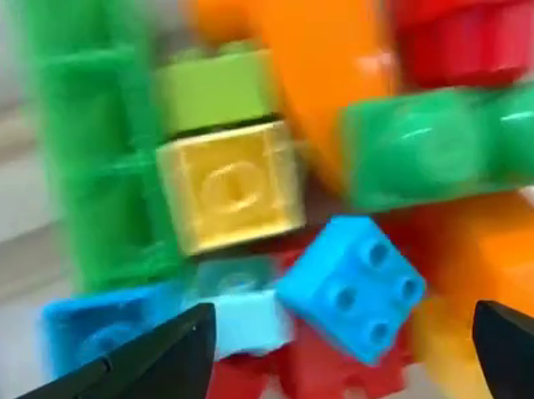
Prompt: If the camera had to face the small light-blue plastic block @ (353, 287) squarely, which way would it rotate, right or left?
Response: right

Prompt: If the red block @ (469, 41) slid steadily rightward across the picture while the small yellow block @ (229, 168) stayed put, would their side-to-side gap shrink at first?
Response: no

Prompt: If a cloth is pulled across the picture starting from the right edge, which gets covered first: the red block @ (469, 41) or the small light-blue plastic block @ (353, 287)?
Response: the red block

